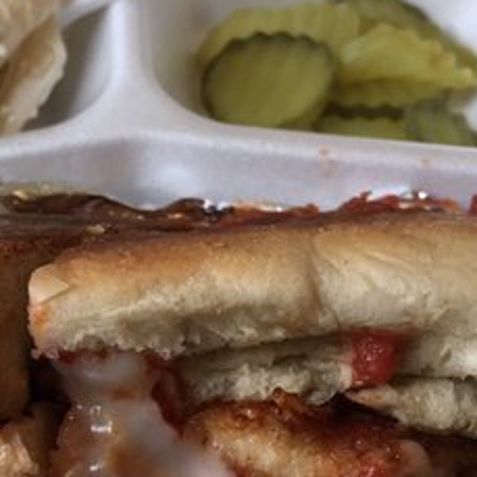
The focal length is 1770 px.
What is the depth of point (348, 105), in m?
0.41
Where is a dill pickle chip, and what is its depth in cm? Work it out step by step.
Location: (284, 21)
Edges: (205, 38), (359, 17)
Size in the image = sqrt((359 - 205)**2 + (38 - 17)**2) = 155 px
Real size ~ 3.7 cm
Distance from the camera = focal length * real size / size in the image = 1770 * 3.7 / 155 = 42.3 cm
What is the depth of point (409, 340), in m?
0.26
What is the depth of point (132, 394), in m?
0.27
